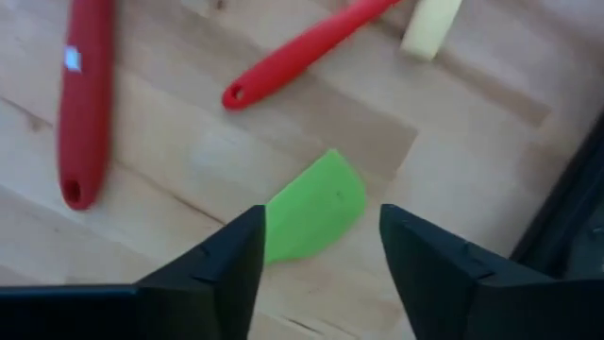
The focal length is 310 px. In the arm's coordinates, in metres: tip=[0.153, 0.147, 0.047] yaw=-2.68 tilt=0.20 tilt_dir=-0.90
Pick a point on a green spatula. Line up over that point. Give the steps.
Green spatula: at (314, 207)
Spot straight below the gripper: (324, 183)
Offset right in the picture ≈ -0.006 m
Offset up in the picture ≈ -0.014 m
Picture right, in the arm's axes = (cos(yaw), sin(yaw)) = (cos(-2.68), sin(-2.68)) = (-0.895, -0.445)
Picture up, in the arm's axes = (-sin(yaw), cos(yaw)) = (0.445, -0.895)
Move = offset right × picture right + offset up × picture up = -0.006 × (-0.895, -0.445) + (-0.014) × (0.445, -0.895) = (-0.001, 0.015) m
Goal = tip + move = (0.153, 0.147) + (-0.001, 0.015) = (0.152, 0.162) m
Distance to move = √((-0.001)² + 0.015²) = 0.015 m
Lined up before moving (within 0.02 m)? 0.015 < 0.02, so yes
